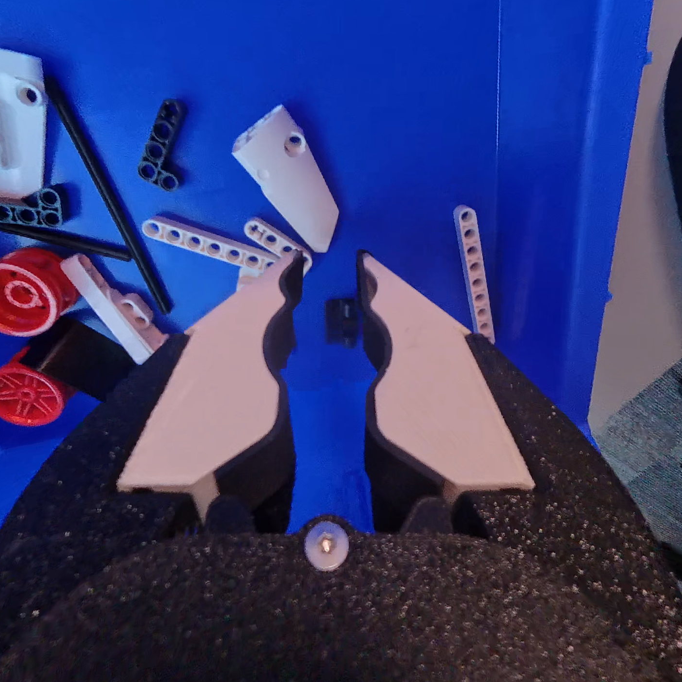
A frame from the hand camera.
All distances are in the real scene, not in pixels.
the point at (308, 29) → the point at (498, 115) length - 8 centimeters
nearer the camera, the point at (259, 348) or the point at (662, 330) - the point at (259, 348)
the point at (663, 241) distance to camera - 19 centimeters
